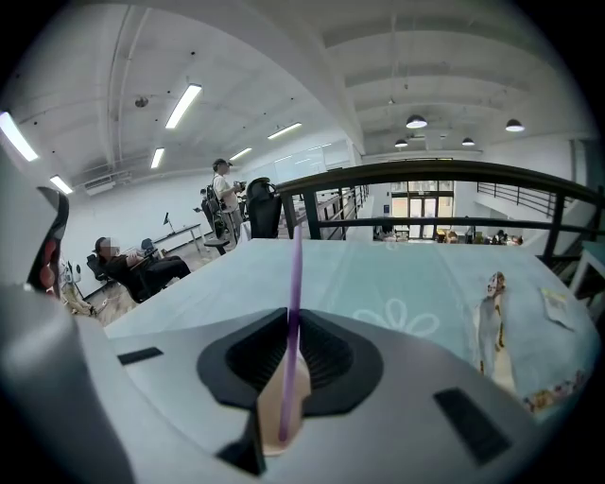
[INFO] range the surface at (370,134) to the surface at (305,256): 21 ft.
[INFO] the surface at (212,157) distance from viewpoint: 15 ft.
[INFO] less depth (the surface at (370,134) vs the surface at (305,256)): The surface at (305,256).
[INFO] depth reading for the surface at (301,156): 14 ft.
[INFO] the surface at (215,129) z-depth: 10 ft.
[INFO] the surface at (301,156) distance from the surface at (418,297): 17 ft.
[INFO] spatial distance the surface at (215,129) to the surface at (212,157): 5 ft.
